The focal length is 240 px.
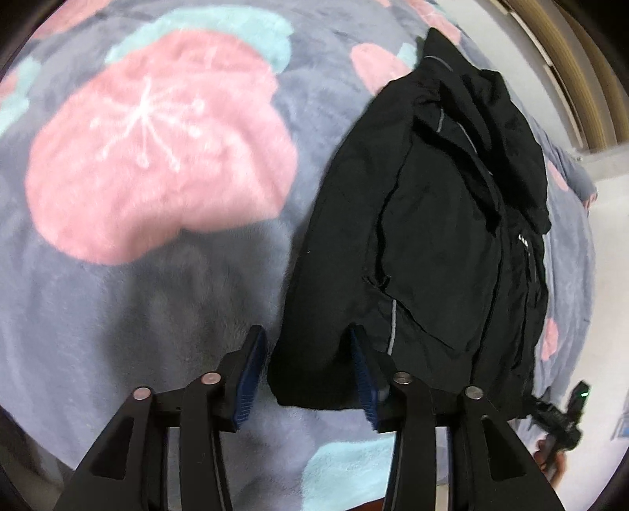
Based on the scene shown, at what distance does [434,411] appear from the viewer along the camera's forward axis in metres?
0.062

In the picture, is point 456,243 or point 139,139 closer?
point 139,139

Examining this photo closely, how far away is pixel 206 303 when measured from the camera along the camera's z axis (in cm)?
11.8

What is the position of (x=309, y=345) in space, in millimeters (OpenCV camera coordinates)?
(-1, 38, 114)

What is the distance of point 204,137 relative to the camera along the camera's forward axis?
12.7 centimetres

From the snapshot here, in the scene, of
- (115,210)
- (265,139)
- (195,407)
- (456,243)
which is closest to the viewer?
(195,407)

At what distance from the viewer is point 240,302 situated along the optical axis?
126 millimetres

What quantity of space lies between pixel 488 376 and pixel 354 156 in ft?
0.938

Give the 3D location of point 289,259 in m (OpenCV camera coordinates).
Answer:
(-0.012, -0.005, 0.139)

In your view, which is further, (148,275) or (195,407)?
(148,275)

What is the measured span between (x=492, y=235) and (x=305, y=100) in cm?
25.8

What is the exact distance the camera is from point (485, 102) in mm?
223

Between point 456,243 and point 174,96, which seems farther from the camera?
point 456,243

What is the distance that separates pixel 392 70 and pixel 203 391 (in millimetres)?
361

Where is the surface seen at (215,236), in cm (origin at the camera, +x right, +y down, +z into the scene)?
(-5.3, -1.7, 12.5)

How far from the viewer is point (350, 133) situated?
0.509 feet

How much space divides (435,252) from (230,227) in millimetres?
158

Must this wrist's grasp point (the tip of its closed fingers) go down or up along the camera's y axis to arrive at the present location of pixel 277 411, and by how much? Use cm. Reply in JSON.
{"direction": "down", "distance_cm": 5.1}

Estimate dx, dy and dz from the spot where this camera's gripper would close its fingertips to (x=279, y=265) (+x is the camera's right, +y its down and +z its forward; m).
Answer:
(-0.018, -0.036, 0.006)

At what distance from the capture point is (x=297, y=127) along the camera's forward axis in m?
0.156

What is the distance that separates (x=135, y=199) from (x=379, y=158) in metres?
0.158

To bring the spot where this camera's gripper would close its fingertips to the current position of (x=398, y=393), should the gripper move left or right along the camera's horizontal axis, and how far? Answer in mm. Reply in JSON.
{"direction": "right", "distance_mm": 29}

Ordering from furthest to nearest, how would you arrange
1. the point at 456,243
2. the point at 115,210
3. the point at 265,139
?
the point at 456,243, the point at 265,139, the point at 115,210

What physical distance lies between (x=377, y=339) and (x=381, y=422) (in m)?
0.086

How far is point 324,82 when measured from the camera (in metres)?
0.174

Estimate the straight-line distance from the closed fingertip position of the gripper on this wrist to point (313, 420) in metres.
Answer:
0.064

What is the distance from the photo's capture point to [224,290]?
0.404 feet
